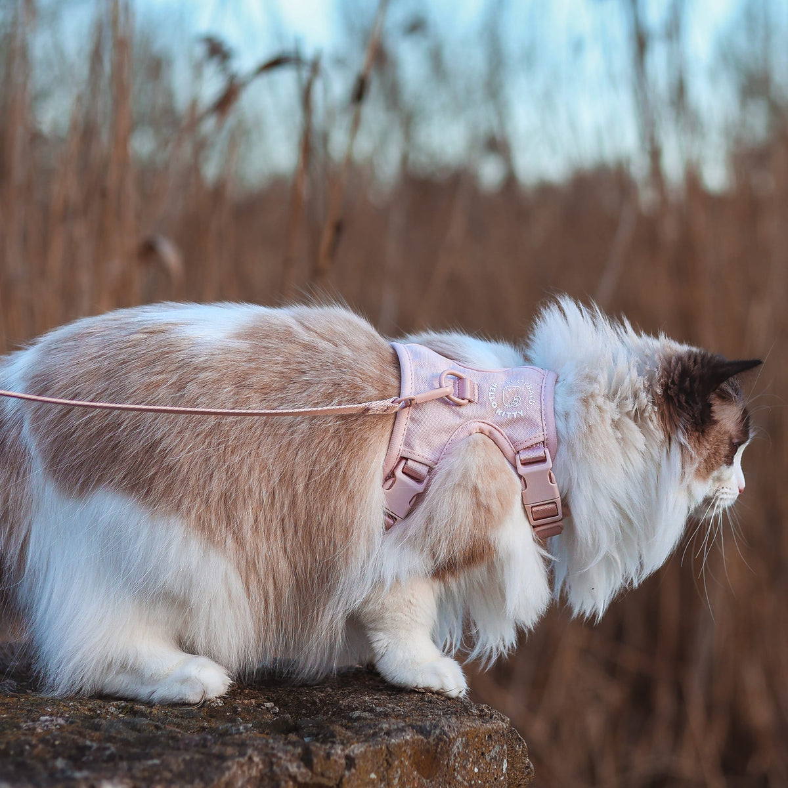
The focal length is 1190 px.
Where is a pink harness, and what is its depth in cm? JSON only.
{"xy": [466, 416], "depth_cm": 68.6}
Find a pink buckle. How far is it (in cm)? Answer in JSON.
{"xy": [540, 494], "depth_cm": 68.7}
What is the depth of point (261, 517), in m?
0.661
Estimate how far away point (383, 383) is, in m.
0.691
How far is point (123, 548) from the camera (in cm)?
64.3
